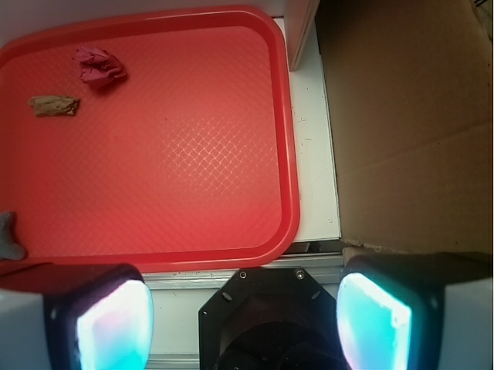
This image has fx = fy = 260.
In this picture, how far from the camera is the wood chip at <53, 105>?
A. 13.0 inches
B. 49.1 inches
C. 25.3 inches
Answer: A
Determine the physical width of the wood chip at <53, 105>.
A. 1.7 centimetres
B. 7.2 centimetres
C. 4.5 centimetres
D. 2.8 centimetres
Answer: D
